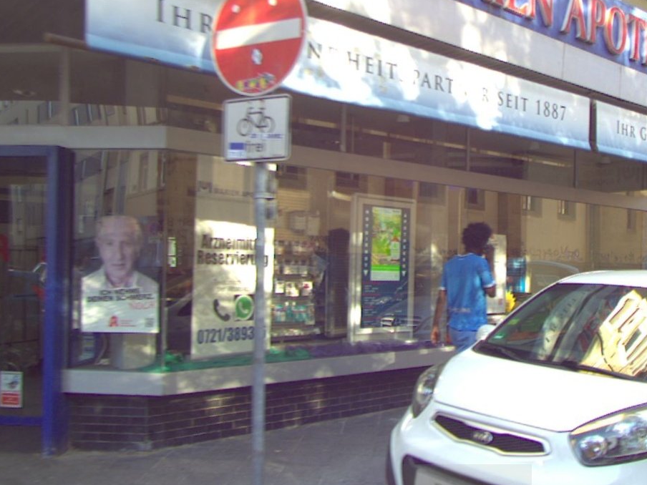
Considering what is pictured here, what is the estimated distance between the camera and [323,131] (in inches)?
347

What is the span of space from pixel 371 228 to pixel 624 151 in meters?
2.53

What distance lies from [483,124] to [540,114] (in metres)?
0.76

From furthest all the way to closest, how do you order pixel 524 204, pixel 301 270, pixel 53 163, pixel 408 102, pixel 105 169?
1. pixel 524 204
2. pixel 301 270
3. pixel 105 169
4. pixel 53 163
5. pixel 408 102

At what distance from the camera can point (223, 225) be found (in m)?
6.07

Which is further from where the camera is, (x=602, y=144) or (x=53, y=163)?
(x=602, y=144)

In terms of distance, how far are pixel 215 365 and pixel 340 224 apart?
233 cm

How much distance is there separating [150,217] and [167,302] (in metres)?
1.42

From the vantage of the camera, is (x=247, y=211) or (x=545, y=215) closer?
(x=247, y=211)

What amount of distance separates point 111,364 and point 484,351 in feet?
10.2

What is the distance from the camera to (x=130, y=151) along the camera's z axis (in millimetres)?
5623

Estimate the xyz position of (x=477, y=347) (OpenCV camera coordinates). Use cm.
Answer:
(94, 61, 424)

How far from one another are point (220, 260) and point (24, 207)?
5526mm

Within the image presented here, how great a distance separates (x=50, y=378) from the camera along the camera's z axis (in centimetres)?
534

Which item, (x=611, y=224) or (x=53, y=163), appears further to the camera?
(x=611, y=224)

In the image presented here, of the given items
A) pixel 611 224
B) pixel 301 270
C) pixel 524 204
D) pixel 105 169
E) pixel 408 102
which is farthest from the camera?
pixel 611 224

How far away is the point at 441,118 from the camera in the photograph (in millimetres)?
5036

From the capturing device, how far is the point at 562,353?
13.0ft

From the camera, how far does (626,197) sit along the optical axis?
9.30m

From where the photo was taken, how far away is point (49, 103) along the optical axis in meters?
7.59

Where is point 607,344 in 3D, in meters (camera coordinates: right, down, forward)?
(2.05, 0.71, 4.98)

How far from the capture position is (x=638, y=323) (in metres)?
4.72

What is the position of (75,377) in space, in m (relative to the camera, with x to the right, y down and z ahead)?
(-1.86, 0.98, 5.42)
